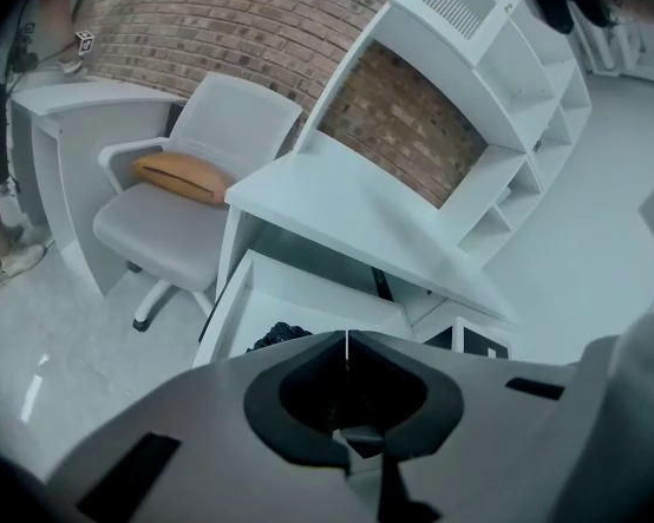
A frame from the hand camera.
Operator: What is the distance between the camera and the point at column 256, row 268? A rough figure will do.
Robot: about 30 centimetres
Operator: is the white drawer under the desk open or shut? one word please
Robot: open
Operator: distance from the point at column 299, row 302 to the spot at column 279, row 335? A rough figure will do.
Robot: about 16 centimetres
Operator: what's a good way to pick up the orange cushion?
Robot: pinch it gently by an edge and lift it straight up off the seat.
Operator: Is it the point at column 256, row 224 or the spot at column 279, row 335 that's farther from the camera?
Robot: the point at column 256, row 224
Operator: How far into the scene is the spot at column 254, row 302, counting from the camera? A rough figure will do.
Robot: about 31 centimetres
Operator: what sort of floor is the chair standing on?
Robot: a shiny, pale floor
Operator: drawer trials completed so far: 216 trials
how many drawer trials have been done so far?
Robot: 216 trials
